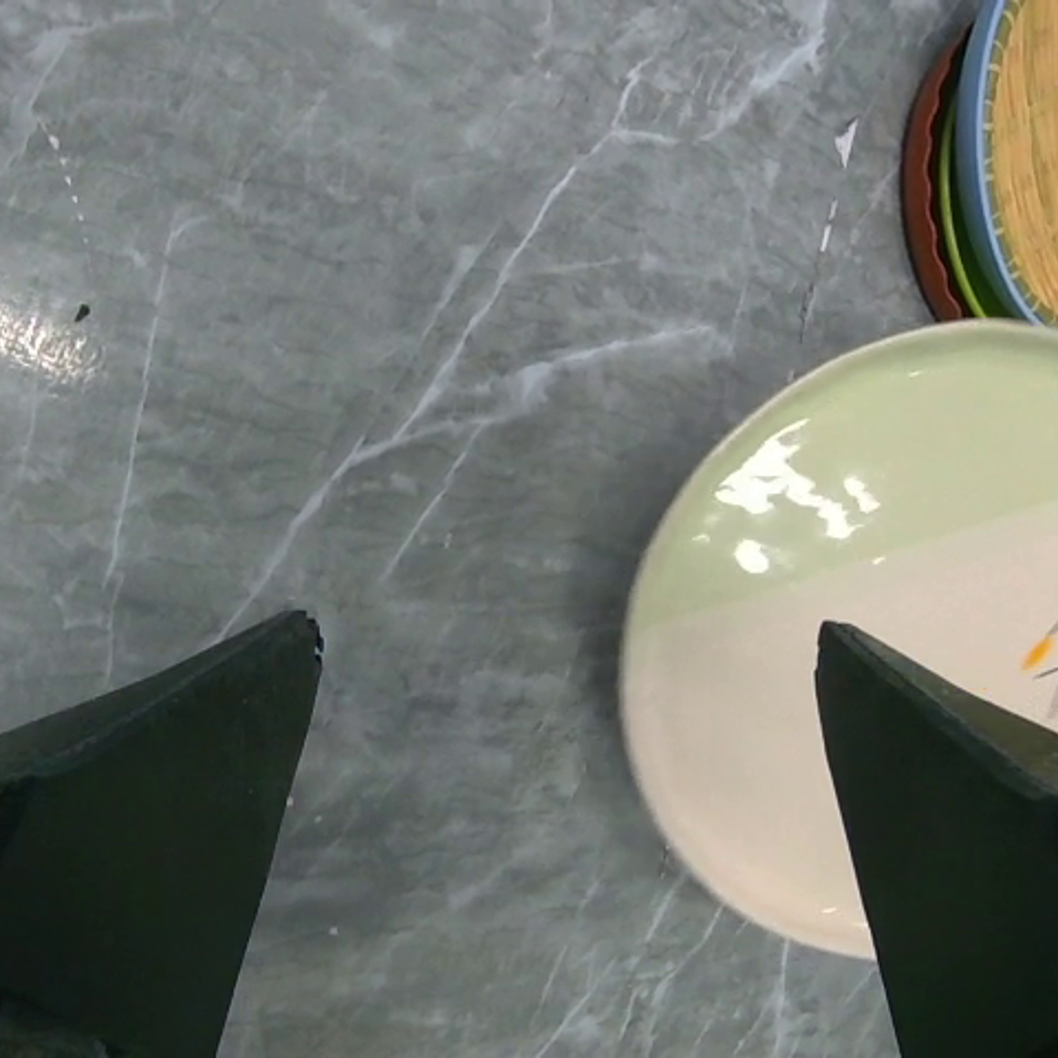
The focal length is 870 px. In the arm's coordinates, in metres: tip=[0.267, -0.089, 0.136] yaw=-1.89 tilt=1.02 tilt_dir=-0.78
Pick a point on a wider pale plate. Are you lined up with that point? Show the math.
Wider pale plate: pixel (992, 494)
Where the gripper would land if lowered straight down: (328, 587)
Gap right in the picture ≈ 0.186 m
Gap up in the picture ≈ 0.030 m
Picture right, in the arm's axes = (cos(yaw), sin(yaw)) = (cos(-1.89), sin(-1.89)) = (-0.314, -0.949)
Picture up, in the arm's axes = (-sin(yaw), cos(yaw)) = (0.949, -0.314)
Move = gap right · picture right + gap up · picture up = 0.186 · (-0.314, -0.949) + 0.030 · (0.949, -0.314) = (-0.030, -0.186) m
Target = tip + move = (0.267, -0.089) + (-0.030, -0.186) = (0.237, -0.275) m
Distance to move = √((-0.030)² + (-0.186)²) = 0.188 m
Lined up (within 0.02 m)? 0.188 ≥ 0.02, so no
